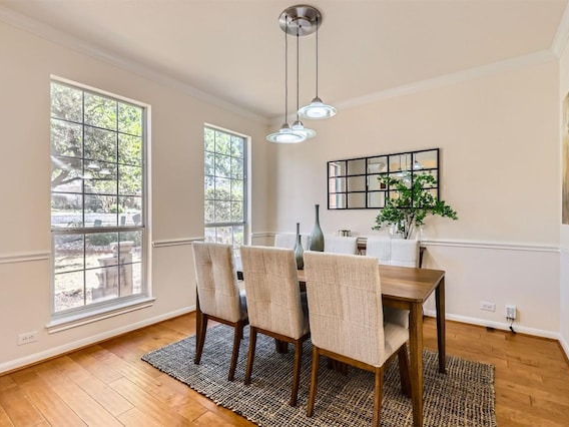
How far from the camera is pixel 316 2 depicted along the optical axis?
2.11m

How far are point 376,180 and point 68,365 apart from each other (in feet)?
11.6

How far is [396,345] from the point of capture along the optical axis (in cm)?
169

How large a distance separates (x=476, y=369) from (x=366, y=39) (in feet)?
9.10

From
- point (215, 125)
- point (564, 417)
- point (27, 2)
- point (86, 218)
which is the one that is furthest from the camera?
point (215, 125)

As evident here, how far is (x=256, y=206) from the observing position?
4606 mm

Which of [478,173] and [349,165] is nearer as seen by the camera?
[478,173]

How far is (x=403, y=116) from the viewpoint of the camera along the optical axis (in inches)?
140

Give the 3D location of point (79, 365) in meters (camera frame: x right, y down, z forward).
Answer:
(-1.61, 1.19, 2.36)

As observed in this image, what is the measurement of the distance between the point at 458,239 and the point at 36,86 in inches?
165

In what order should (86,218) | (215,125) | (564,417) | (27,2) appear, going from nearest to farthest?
(564,417)
(27,2)
(86,218)
(215,125)

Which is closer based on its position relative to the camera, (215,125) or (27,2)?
(27,2)

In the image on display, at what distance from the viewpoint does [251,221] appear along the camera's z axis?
4.51m

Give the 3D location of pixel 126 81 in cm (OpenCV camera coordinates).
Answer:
(-159, -133, 303)

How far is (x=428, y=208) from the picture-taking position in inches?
129

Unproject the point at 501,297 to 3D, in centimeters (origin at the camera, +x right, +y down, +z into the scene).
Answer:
(221, 85, 301)

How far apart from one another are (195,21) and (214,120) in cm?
163

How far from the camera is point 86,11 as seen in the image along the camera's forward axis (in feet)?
7.37

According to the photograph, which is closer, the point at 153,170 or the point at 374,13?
the point at 374,13

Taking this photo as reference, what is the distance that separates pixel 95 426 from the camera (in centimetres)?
169

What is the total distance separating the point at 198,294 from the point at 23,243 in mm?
1416

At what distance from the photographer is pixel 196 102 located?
146 inches

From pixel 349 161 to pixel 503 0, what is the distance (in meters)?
2.16
